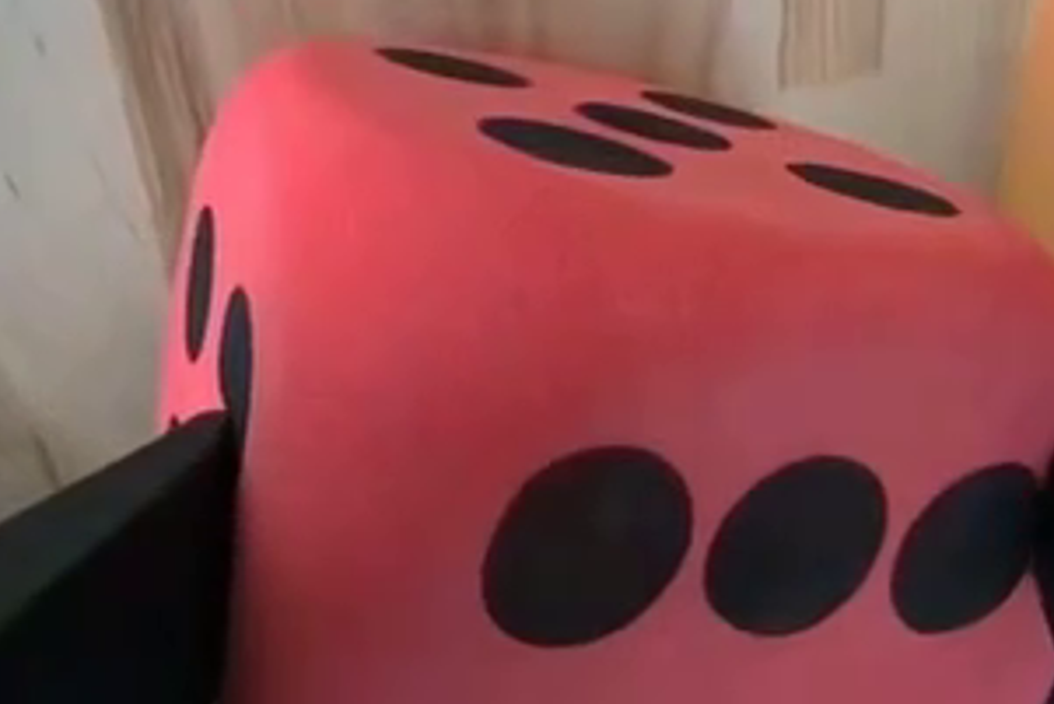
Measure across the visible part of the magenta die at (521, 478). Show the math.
Physical size: about 6.5 cm
Opposite edges: (243, 478), (1038, 478)
Size in pixels = 1038 - 243 = 795 px
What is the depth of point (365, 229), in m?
0.08
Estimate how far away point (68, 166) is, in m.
0.12
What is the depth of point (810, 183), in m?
0.10
